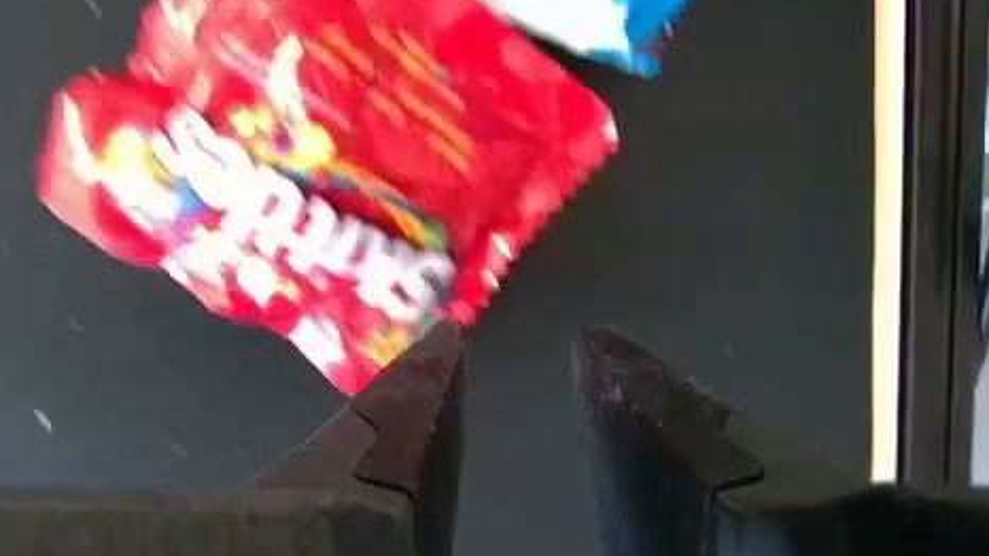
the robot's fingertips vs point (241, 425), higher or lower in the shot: higher
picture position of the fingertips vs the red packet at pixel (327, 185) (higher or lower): lower
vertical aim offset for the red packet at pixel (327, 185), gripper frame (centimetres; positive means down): -2.5
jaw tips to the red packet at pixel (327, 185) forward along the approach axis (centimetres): 1.3
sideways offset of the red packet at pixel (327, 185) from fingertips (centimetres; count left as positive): 3.2
